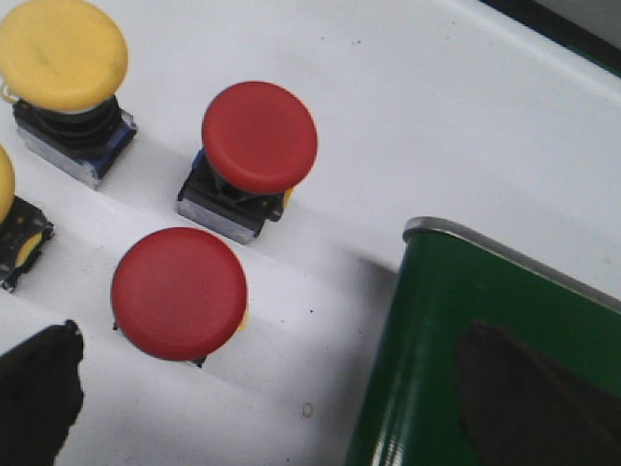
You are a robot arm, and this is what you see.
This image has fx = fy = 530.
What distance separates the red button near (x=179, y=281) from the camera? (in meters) 0.152 m
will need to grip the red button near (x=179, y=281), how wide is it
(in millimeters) 38 mm
